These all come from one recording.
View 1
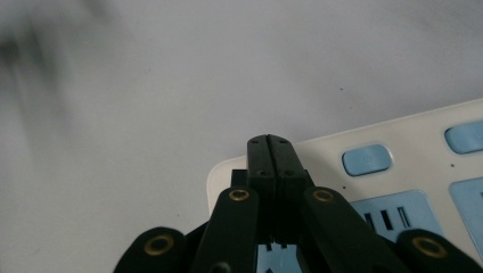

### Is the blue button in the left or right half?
right

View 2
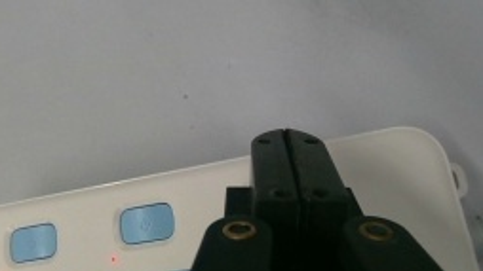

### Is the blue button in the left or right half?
left

